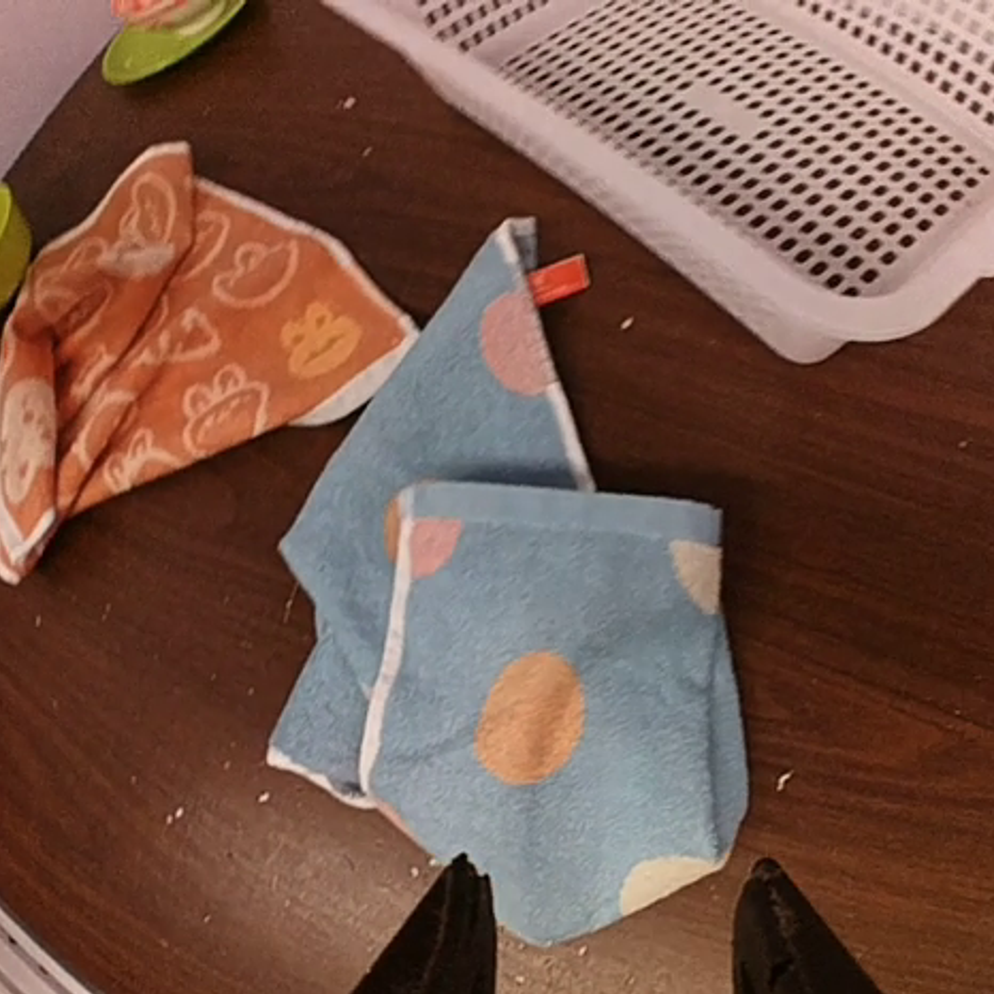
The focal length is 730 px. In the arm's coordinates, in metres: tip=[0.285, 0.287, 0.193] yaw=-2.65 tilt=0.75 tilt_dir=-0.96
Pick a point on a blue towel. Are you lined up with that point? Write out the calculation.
Blue towel: at (515, 687)
Going straight down, the gripper lands at: (659, 809)
Error right in the picture ~ -0.048 m
Error up in the picture ~ 0.043 m
Picture right, in the arm's axes = (cos(yaw), sin(yaw)) = (cos(-2.65), sin(-2.65)) = (-0.882, -0.472)
Picture up, in the arm's axes = (-sin(yaw), cos(yaw)) = (0.472, -0.882)
Move = error right * picture right + error up * picture up = -0.048 * (-0.882, -0.472) + 0.043 * (0.472, -0.882) = (0.063, -0.015) m
New position = tip + move = (0.285, 0.287) + (0.063, -0.015) = (0.348, 0.272) m
Length of the move = sqrt(0.063**2 + (-0.015)**2) = 0.065 m
Lined up (within 0.02 m)? 0.065 >= 0.02, so no
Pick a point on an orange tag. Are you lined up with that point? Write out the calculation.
Orange tag: at (562, 278)
Going straight down, the gripper lands at: (659, 809)
Error right in the picture ~ -0.036 m
Error up in the picture ~ 0.223 m
Picture right, in the arm's axes = (cos(yaw), sin(yaw)) = (cos(-2.65), sin(-2.65)) = (-0.882, -0.472)
Picture up, in the arm's axes = (-sin(yaw), cos(yaw)) = (0.472, -0.882)
Move = error right * picture right + error up * picture up = -0.036 * (-0.882, -0.472) + 0.223 * (0.472, -0.882) = (0.137, -0.180) m
New position = tip + move = (0.285, 0.287) + (0.137, -0.180) = (0.422, 0.107) m
Length of the move = sqrt(0.137**2 + (-0.180)**2) = 0.226 m
Lined up (within 0.02 m)? 0.226 >= 0.02, so no
